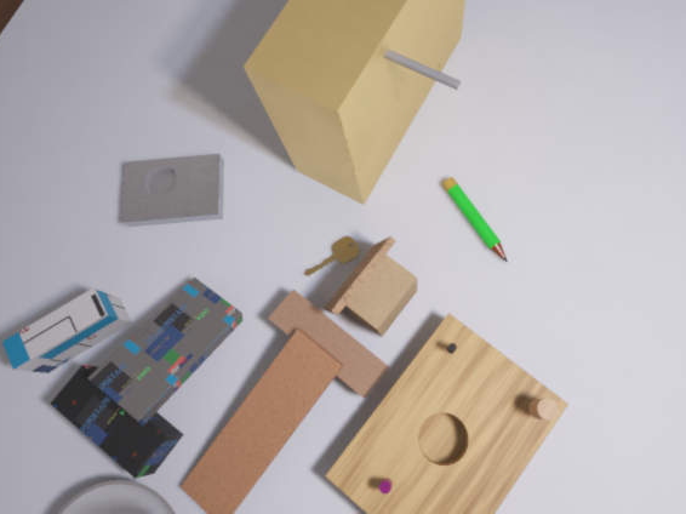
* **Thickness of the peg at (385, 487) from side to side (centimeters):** 1
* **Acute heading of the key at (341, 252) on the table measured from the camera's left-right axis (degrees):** 31
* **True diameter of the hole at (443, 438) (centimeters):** 4
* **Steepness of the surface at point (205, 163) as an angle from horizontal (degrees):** 0
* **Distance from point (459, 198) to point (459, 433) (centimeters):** 21
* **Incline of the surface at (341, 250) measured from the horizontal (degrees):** 0
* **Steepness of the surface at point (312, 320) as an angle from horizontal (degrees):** 0
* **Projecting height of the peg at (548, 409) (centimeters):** 4
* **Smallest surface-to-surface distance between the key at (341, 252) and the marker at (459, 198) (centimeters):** 10
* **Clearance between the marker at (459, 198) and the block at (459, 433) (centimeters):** 7
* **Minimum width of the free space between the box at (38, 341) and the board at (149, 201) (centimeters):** 7
